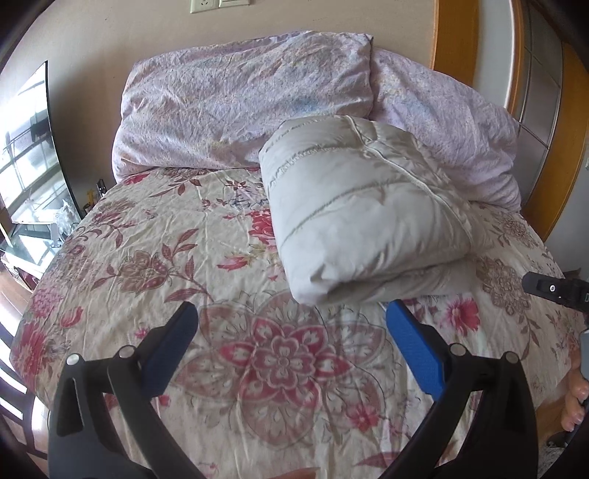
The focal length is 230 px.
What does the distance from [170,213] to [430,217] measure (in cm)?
36.8

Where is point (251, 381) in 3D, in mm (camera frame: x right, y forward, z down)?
(-36, 166, 122)

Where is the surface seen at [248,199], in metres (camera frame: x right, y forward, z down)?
(-0.076, 0.372, -0.070)

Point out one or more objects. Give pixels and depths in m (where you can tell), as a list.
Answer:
- dark screen [29, 147]
- floral bedspread [184, 258]: 0.266 m
- wooden headboard [452, 41]

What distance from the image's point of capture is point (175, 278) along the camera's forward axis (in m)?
0.24

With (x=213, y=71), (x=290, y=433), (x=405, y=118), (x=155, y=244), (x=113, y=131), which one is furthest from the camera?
(x=113, y=131)

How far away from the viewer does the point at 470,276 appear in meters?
0.23

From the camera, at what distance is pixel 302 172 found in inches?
9.69

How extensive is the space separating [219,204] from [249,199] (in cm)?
5.2

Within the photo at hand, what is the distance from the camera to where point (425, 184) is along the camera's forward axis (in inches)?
8.78

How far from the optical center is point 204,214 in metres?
0.33

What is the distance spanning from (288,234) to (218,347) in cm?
13.0

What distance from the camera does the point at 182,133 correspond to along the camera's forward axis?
40.6cm

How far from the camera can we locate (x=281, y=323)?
21.2 centimetres

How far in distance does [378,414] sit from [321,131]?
335 mm

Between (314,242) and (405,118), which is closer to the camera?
(314,242)

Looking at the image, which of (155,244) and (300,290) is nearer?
(300,290)

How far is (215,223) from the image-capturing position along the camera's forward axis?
0.32 meters
